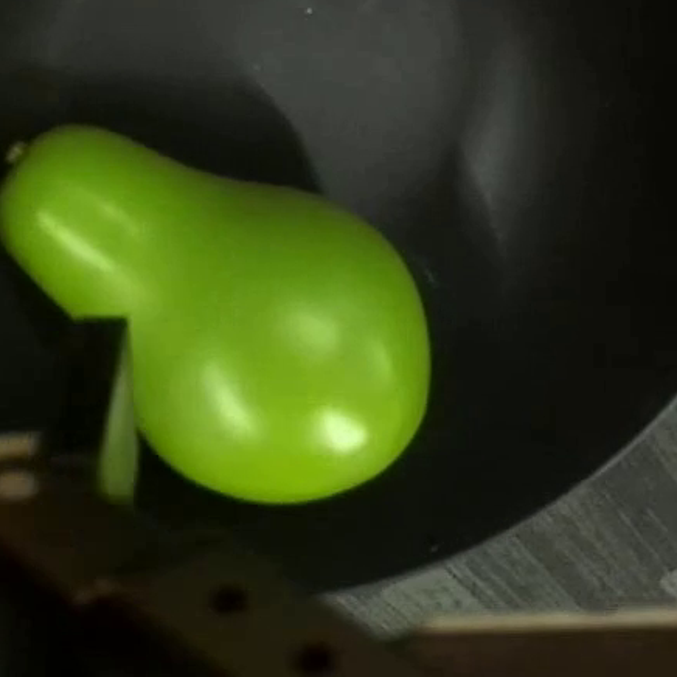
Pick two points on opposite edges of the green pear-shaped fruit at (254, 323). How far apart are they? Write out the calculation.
Real size ~ 8.4 cm
Endpoints: (114, 132), (369, 479)
Size in the image = sqrt((369 - 114)**2 + (479 - 132)**2) = 431 px
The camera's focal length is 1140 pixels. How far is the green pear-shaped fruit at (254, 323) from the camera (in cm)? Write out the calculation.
Depth = focal length * real size / size in the image = 1140 * 8.4 / 431 = 22.2 cm
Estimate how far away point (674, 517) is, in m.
1.82
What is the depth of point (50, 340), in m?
0.24
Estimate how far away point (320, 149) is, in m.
0.25
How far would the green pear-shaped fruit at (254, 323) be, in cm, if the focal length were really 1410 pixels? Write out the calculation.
Depth = focal length * real size / size in the image = 1410 * 8.4 / 431 = 27.5 cm
